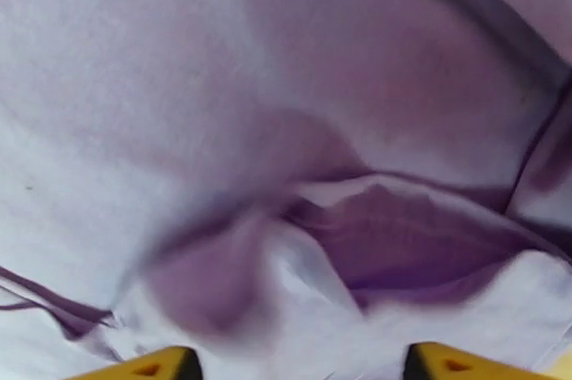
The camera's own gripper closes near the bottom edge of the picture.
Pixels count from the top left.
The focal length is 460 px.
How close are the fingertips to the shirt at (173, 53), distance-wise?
The fingertips are 8.4 centimeters from the shirt at (173, 53).
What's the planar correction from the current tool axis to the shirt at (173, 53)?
In the gripper's frame, pointing the fingers straight at the shirt at (173, 53) calls for a shift of 3.5 centimeters to the left and 5.3 centimeters up.
